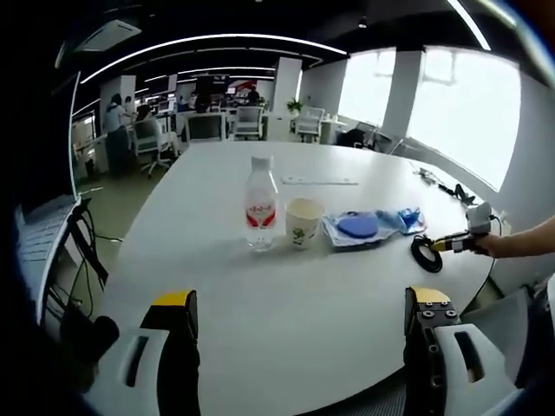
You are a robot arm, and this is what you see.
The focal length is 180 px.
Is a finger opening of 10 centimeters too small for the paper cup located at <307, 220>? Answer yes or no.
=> no
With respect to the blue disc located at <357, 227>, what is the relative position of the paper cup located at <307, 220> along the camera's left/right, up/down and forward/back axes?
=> left: 12.7 centimeters / up: 2.1 centimeters / back: 10.7 centimeters
